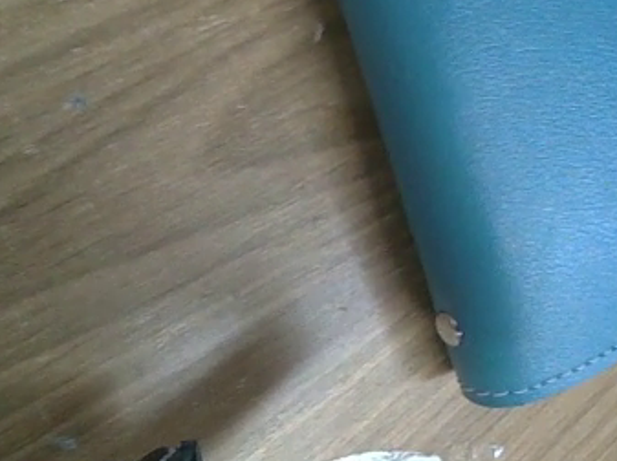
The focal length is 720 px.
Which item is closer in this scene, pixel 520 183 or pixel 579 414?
pixel 520 183

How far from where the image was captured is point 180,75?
10.8 cm

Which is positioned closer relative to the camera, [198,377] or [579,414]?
[198,377]

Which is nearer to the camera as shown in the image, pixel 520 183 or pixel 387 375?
pixel 520 183

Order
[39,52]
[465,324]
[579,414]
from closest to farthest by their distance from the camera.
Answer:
[39,52] < [465,324] < [579,414]

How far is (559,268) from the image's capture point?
0.378 ft

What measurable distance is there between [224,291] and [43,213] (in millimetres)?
28

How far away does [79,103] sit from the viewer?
0.336 ft

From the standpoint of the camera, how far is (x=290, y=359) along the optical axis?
4.78 inches

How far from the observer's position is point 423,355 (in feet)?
0.442

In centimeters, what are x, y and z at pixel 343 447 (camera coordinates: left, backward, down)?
(-0.6, -12.8, 3.9)

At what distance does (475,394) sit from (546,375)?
1.3cm

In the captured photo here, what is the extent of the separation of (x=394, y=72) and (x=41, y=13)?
49 millimetres

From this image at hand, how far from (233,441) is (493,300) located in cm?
4.8

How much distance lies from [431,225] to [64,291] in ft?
0.182

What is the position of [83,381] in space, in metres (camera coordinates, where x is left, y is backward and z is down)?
(0.031, -0.106, 0.021)

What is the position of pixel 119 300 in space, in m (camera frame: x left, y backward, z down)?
(0.027, -0.107, 0.010)

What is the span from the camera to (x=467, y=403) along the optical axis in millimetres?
141

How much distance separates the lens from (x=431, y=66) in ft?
0.349

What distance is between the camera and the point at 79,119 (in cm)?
10.3

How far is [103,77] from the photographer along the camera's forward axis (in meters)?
0.103

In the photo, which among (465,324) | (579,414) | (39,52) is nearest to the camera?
(39,52)

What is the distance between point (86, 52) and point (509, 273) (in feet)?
0.232
